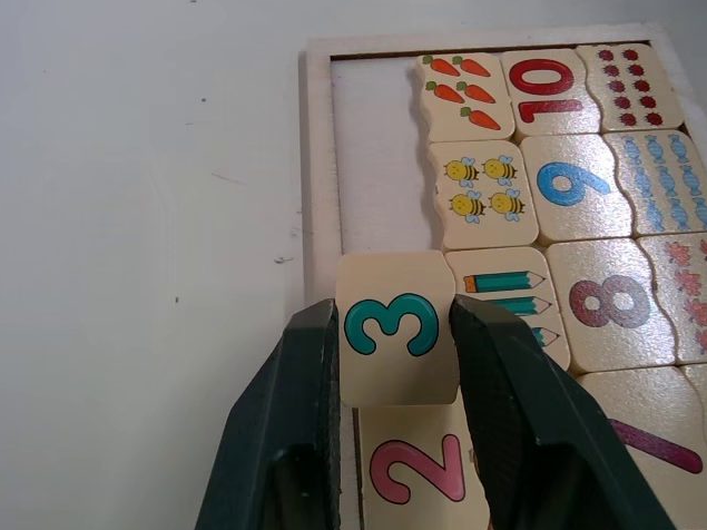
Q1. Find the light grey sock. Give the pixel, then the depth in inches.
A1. no light grey sock visible

